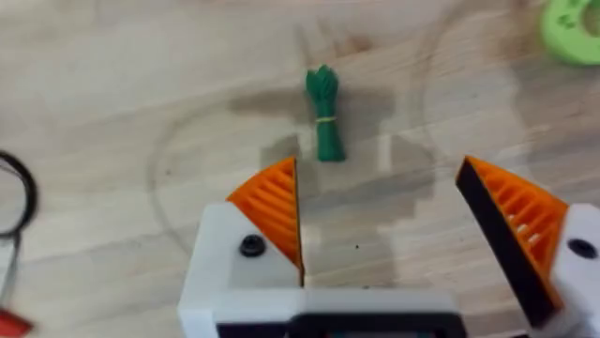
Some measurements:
What is the depth value of the point at 275,138 in inches?

15.1 inches

At what distance from the camera does the point at 306,142 appear in inches?

15.1 inches

Estimate the distance between the camera and the point at 386,85. Answer in inches.

15.1 inches

depth of the point at 472,105
Answer in inches.

15.0 inches

What's the spatial distance between the point at 57,253 and the point at 44,169 in inches?

3.8 inches

Tell me how far into the scene the point at 44,169 sits, measured from the camera. Answer in inches.

15.3 inches

Find the depth of the point at 392,279. Answer in inches.

15.1 inches

